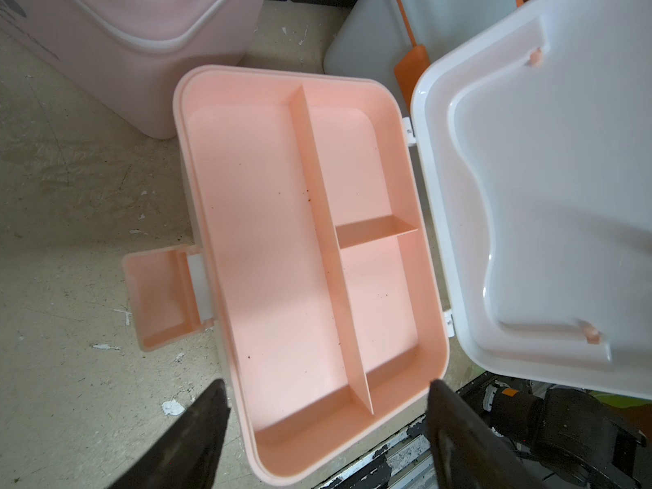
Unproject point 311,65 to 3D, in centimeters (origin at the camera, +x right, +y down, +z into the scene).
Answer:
(-1.7, -20.4, 33.2)

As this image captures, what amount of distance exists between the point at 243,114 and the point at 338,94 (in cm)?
7.0

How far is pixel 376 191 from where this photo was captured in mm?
226

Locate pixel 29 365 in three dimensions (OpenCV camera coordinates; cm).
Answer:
(-21.3, 8.2, 20.0)

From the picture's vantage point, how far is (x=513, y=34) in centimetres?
16.9

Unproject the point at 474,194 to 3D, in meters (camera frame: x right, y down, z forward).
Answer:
(0.113, -0.036, 0.207)

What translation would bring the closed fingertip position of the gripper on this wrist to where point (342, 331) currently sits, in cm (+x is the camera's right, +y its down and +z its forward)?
(1.1, 0.7, 9.6)

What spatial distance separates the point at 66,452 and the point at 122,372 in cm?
5.7

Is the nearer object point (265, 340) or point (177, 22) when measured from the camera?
point (177, 22)

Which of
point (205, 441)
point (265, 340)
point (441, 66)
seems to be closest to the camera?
point (205, 441)

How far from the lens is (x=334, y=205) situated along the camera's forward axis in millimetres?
206

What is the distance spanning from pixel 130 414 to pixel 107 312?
7.9cm

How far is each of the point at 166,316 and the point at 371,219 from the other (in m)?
0.153

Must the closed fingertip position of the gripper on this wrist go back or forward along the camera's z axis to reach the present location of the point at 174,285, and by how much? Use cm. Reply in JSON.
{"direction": "forward", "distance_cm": 4.8}

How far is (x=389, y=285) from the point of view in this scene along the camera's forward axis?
223mm

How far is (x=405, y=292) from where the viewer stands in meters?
0.230

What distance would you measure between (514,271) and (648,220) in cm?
7.2

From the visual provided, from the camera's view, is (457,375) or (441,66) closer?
(441,66)

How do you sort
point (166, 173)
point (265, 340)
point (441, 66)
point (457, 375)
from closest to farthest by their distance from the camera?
point (265, 340)
point (441, 66)
point (166, 173)
point (457, 375)

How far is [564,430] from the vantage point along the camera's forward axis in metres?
0.308

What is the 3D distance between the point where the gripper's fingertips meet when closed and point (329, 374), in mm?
104

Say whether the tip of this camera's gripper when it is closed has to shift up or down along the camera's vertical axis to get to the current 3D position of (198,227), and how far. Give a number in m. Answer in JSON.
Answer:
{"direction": "up", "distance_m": 0.058}

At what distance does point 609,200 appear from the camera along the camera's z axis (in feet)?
0.520

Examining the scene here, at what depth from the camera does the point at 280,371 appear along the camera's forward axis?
0.584ft

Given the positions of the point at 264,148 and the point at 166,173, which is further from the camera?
the point at 166,173

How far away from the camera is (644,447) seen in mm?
294
